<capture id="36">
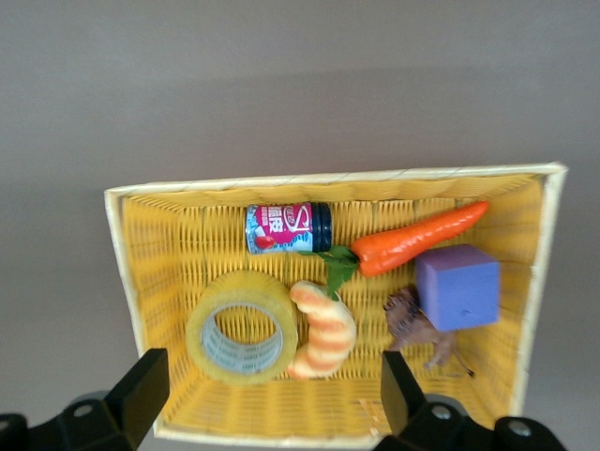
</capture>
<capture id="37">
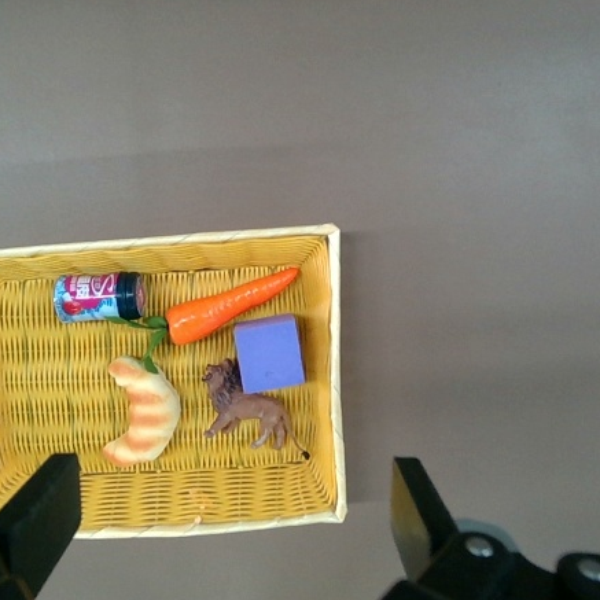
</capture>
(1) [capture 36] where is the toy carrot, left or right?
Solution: right
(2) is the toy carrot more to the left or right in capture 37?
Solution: left
